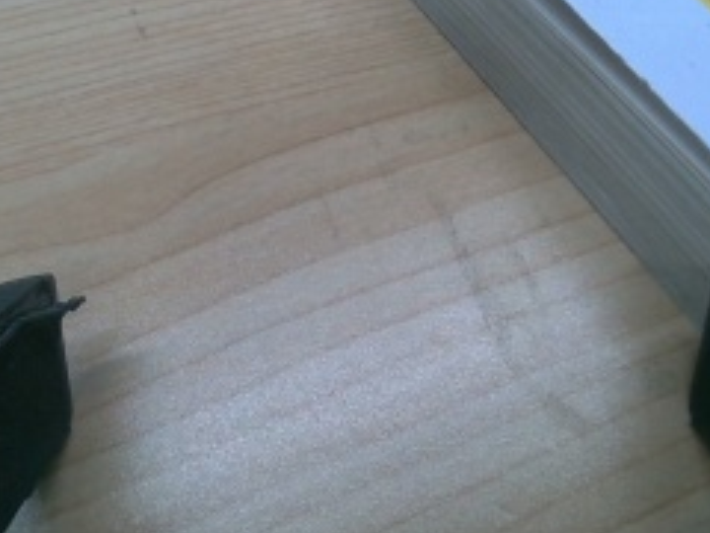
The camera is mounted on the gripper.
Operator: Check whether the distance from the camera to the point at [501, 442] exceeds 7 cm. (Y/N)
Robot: Y
